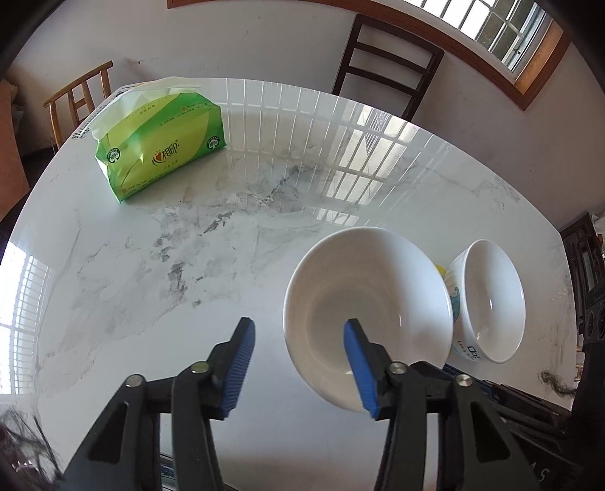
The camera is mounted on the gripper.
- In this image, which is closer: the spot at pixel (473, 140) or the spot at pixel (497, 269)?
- the spot at pixel (497, 269)
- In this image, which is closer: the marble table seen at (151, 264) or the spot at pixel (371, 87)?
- the marble table seen at (151, 264)
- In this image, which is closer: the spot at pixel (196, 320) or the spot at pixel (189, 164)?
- the spot at pixel (196, 320)
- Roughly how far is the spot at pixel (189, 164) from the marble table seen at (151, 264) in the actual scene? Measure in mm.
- 114 mm
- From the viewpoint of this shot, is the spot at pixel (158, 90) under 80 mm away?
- no
